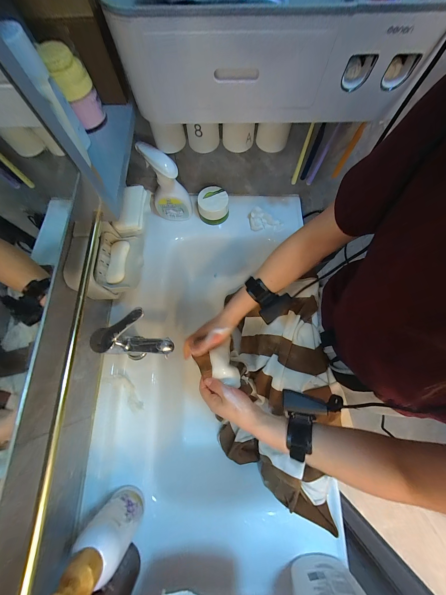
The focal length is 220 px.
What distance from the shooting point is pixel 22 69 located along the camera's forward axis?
0.246 m

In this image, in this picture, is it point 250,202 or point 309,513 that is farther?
point 250,202

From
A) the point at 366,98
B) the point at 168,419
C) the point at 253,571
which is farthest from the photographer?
the point at 168,419

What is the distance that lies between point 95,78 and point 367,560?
1108 millimetres

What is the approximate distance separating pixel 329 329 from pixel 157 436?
492 millimetres

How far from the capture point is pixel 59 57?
26.8 cm

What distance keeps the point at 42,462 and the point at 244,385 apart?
349 mm

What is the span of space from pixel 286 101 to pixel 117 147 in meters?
0.301

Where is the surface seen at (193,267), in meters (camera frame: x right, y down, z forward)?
(-0.094, -0.096, 0.696)

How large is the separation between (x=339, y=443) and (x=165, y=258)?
1.938 feet

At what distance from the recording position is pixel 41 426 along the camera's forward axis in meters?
0.323

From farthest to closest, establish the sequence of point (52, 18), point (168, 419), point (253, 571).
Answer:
point (168, 419)
point (253, 571)
point (52, 18)

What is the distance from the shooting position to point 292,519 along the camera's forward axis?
444 mm

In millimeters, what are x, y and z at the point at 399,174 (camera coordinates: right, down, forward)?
(220, -153, 271)

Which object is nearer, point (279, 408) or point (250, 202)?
point (279, 408)

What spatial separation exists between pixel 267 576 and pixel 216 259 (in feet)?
2.327

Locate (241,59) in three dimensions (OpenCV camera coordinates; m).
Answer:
(0.024, -0.308, 0.281)

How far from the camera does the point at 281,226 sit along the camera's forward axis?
0.616 metres

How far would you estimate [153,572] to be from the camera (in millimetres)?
429

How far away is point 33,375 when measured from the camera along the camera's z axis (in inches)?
12.58

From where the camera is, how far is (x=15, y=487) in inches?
11.61

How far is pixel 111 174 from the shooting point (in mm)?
429

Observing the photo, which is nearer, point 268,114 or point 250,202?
point 268,114
